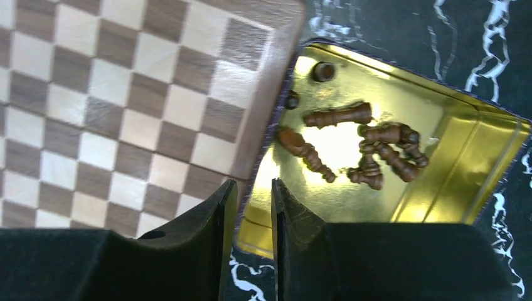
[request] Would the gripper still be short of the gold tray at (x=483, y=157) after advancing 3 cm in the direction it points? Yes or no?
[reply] yes
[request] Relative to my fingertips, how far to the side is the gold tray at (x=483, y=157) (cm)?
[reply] Something like 18.3 cm to the right.
